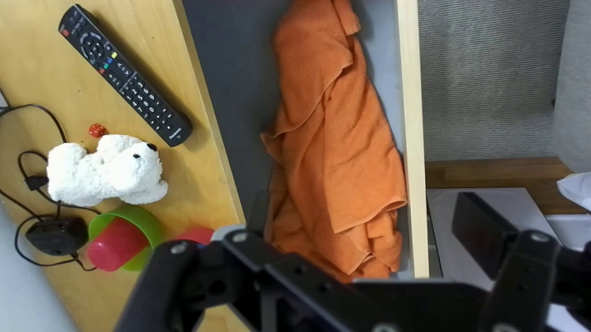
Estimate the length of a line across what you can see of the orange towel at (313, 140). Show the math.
Real span ~ 25.5 cm
Edge pixels: (265, 146), (391, 133)
Span in pixels = sqrt((391 - 265)**2 + (146 - 133)**2) = 127 px
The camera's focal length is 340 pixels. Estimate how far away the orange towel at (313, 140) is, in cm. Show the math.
Depth = focal length * real span / span in pixels = 340 * 25.5 / 127 = 68.3 cm
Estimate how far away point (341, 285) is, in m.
0.087
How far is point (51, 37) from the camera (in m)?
0.485
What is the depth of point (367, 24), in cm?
59.3
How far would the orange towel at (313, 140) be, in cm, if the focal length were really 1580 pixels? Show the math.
Depth = focal length * real span / span in pixels = 1580 * 25.5 / 127 = 317.2 cm
